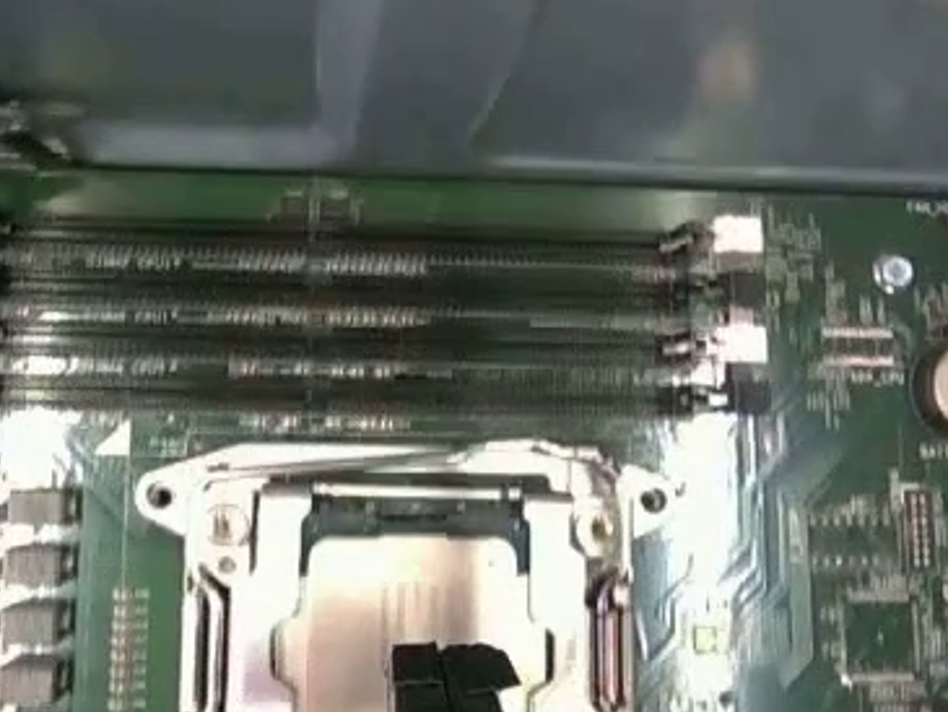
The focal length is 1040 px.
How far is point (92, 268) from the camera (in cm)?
19.7
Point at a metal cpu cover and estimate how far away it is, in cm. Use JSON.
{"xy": [328, 557], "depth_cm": 18.7}
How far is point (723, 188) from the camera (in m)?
0.21
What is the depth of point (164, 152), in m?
0.20
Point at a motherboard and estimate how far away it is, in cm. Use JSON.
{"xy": [1, 492], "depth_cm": 19.1}
